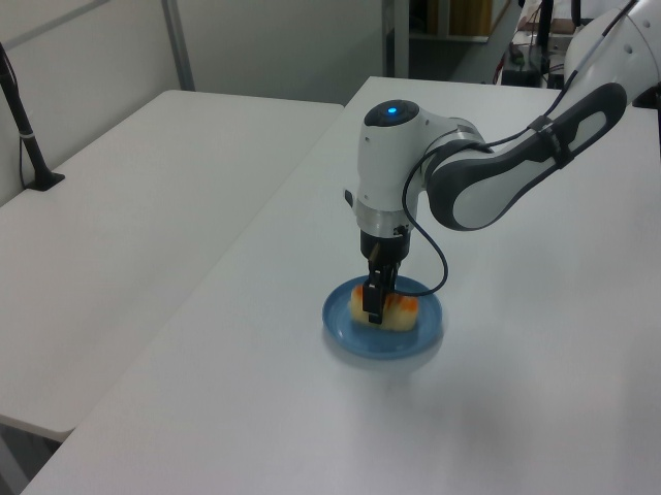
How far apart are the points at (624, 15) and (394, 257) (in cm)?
42.0
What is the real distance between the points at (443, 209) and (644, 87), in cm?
28.4
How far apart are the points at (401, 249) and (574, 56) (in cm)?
33.8
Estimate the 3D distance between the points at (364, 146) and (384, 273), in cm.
21.1
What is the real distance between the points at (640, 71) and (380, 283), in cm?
43.9
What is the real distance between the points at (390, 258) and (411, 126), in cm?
20.9
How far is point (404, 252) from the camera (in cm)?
92.0
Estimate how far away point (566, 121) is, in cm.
73.2
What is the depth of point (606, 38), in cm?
74.6
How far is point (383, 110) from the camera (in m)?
0.807
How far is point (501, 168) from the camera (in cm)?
74.6
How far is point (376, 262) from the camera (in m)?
0.920
